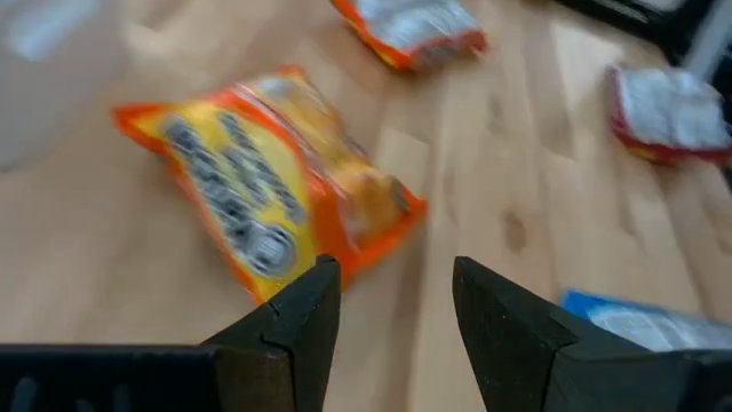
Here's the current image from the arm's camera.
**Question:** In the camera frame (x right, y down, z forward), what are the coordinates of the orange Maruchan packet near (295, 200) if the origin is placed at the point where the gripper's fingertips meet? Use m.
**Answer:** (-0.045, -0.023, 0.070)

